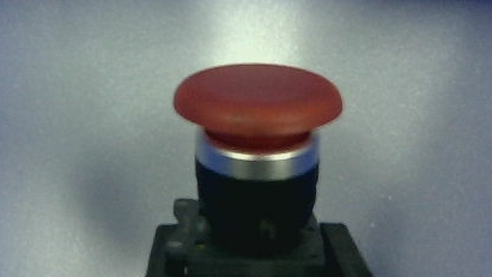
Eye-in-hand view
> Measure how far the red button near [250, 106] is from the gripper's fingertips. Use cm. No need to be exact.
5 centimetres.
